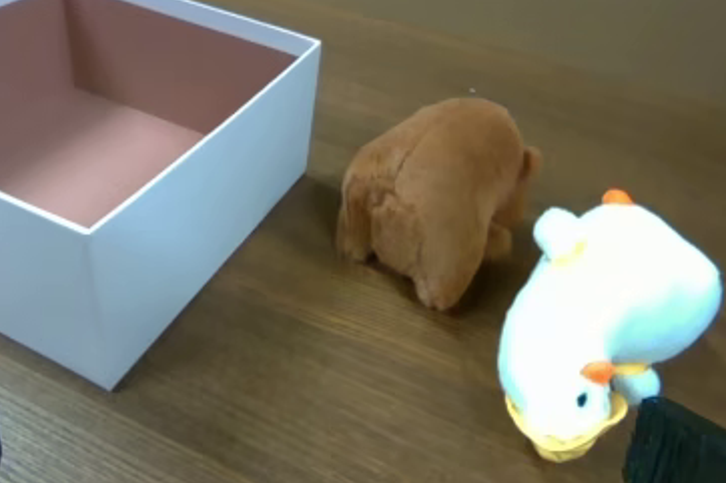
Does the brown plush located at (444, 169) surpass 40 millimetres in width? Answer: yep
